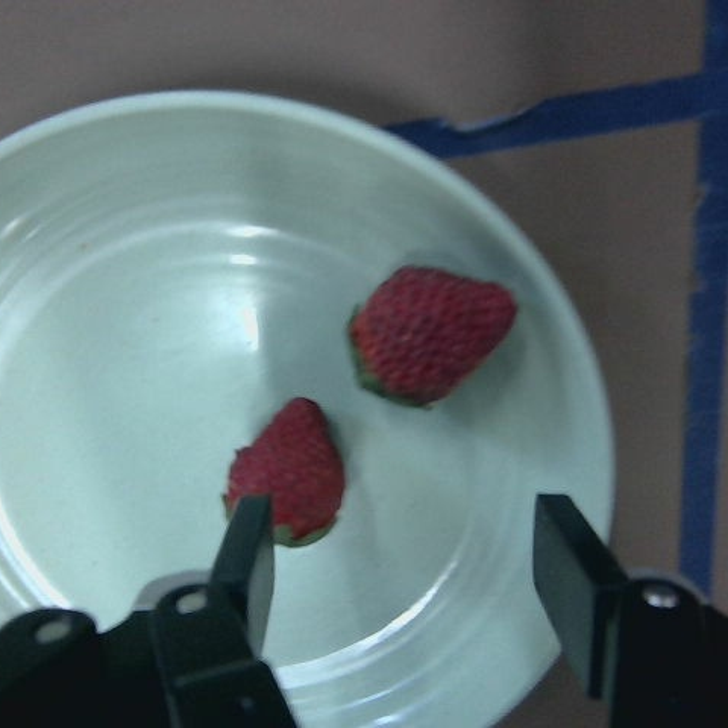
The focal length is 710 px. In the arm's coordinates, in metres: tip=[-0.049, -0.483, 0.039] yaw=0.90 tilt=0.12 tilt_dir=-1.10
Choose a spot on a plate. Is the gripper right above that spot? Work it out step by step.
Plate: at (90, 317)
Where the gripper would land: (405, 463)
Offset right in the image ≈ -0.081 m
Offset up in the image ≈ 0.041 m
Image right, in the arm's axes = (cos(yaw), sin(yaw)) = (cos(0.90), sin(0.90)) = (0.622, 0.783)
Image up, in the arm's axes = (-sin(yaw), cos(yaw)) = (-0.783, 0.622)
Move = offset right · image right + offset up · image up = -0.081 · (0.622, 0.783) + 0.041 · (-0.783, 0.622) = (-0.082, -0.038) m
Goal = tip + move = (-0.049, -0.483) + (-0.082, -0.038) = (-0.131, -0.521) m
Distance to move = √((-0.082)² + (-0.038)²) = 0.090 m
Lined up (within 0.02 m)? 0.090 ≥ 0.02, so no
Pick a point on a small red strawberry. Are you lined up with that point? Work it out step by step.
Small red strawberry: at (291, 463)
Where the gripper would land: (405, 463)
Offset right in the image ≈ -0.028 m
Offset up in the image ≈ 0.011 m
Image right, in the arm's axes = (cos(yaw), sin(yaw)) = (cos(0.90), sin(0.90)) = (0.622, 0.783)
Image up, in the arm's axes = (-sin(yaw), cos(yaw)) = (-0.783, 0.622)
Move = offset right · image right + offset up · image up = -0.028 · (0.622, 0.783) + 0.011 · (-0.783, 0.622) = (-0.026, -0.015) m
Goal = tip + move = (-0.049, -0.483) + (-0.026, -0.015) = (-0.075, -0.498) m
Distance to move = √((-0.026)² + (-0.015)²) = 0.030 m
Lined up (within 0.02 m)? 0.030 ≥ 0.02, so no
